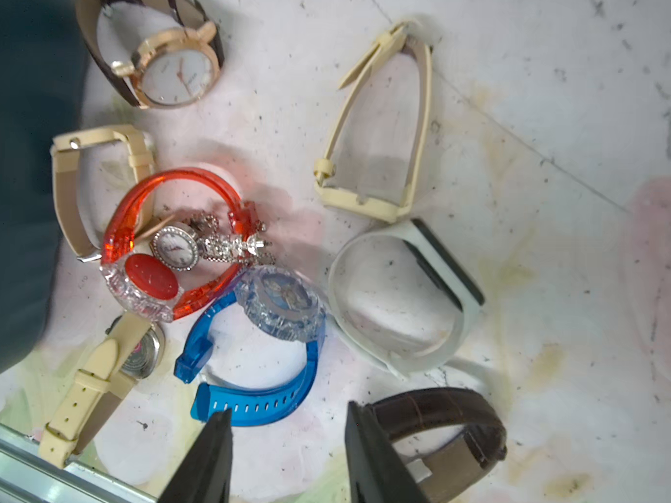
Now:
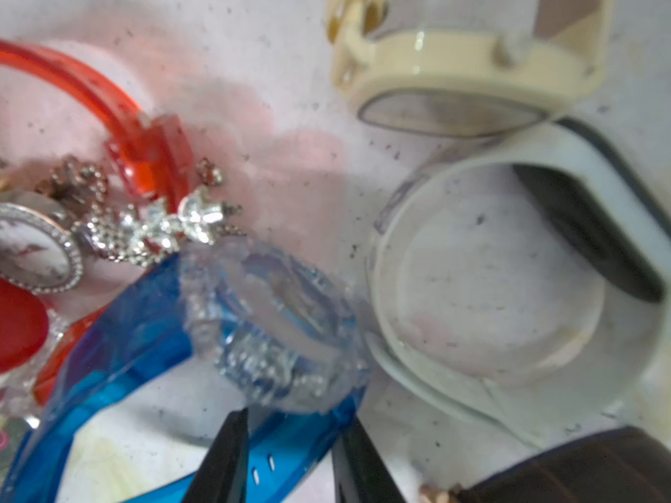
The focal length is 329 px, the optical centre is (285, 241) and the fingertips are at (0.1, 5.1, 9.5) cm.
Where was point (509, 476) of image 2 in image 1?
[393, 399]
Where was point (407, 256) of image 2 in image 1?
[353, 278]
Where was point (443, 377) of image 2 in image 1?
[364, 341]
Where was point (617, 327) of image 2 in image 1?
[456, 328]
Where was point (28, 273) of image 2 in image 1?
[171, 259]
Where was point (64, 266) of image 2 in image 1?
[188, 258]
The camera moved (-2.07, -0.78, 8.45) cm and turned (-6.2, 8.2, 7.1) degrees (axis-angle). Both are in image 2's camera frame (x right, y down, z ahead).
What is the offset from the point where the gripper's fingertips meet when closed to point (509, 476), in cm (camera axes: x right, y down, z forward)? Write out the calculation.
Match in image 1: (393, 399)
Lens distortion: small
With the camera's turn undone = (393, 399) rotated by (6.2, -8.2, -7.1) degrees = (355, 342)
Parallax in x = 355 - 509 = -154 px
Pixels from centre = 355 - 285 = 70 px
Depth = (focal length · move right - pixels from centre · move ahead) / parallax = (329 · (-2.07) - 70 · 8.45) / (-154) = (-681.03 - 591.5) / (-154) = -1272.53 / (-154) = 8.3 cm
Right of the camera ≈ 5.6 cm
Down from the camera ≈ 5.5 cm
Offset = (right, down, depth) - fingertips = (5.6, 5.5, 8.3) - (0.1, 5.1, 9.5) = (5.5, 0.4, -1.2) cm
Would the fingertips close on that exact spot? no
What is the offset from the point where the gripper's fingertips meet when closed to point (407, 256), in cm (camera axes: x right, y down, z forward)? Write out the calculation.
Match in image 1: (353, 278)
Lens distortion: small
With the camera's turn undone = (353, 278) rotated by (6.2, -8.2, -7.1) degrees = (307, 236)
Parallax in x = 307 - 407 = -100 px
Pixels from centre = 307 - 285 = 22 px
Depth = (focal length · move right - pixels from centre · move ahead) / parallax = (329 · (-2.07) - 22 · 8.45) / (-100) = (-681.03 - 185.9) / (-100) = -866.93 / (-100) = 8.7 cm
Right of the camera = (x - centre x) · depth / focal length = (407 - 285) · 8.7 / 329 = 3.2 cm
Down from the camera = (y - centre y) · depth / focal length = (256 - 241) · 8.7 / 329 = 0.4 cm
Offset = (right, down, depth) - fingertips = (3.2, 0.4, 8.7) - (0.1, 5.1, 9.5) = (3.1, -4.7, -0.8) cm
Would the fingertips close on that exact spot? no
